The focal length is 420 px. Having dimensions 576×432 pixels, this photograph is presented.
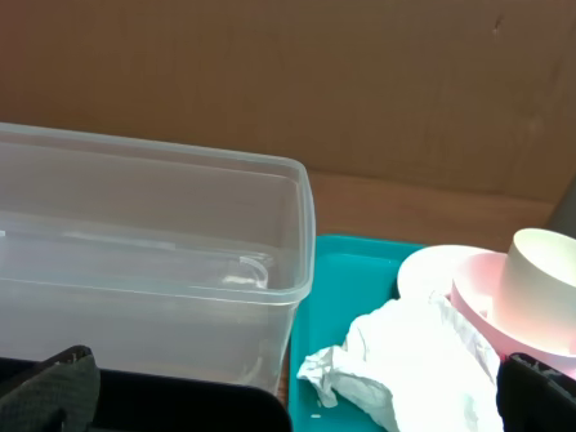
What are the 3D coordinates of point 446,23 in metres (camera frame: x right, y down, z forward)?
(0.200, -0.242, 0.523)

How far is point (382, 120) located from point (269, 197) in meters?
0.282

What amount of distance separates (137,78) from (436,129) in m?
0.425

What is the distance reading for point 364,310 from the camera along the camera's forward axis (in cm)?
36.3

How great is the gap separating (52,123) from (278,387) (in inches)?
21.59

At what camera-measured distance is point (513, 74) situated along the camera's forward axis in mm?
548

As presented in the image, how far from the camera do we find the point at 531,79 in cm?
54.9

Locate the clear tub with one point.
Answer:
[80,246]

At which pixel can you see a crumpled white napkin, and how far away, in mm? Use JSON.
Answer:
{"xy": [415, 368], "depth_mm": 262}

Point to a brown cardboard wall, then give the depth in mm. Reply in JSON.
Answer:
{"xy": [272, 66], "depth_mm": 565}

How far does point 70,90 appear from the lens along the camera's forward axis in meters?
0.601

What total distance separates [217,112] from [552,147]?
48.7 centimetres

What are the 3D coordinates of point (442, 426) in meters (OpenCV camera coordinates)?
(0.090, 0.122, 0.238)

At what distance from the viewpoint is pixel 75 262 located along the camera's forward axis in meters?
0.373

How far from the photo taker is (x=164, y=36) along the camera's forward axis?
55.6 cm

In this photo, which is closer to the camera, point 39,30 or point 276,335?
point 276,335

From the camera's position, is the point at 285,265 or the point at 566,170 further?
the point at 566,170

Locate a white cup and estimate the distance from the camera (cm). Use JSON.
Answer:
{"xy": [557, 279], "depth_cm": 27.7}

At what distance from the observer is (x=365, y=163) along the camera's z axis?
0.624m

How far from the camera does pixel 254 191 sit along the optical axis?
0.381 meters

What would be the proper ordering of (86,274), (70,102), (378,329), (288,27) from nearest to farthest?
(378,329)
(86,274)
(288,27)
(70,102)
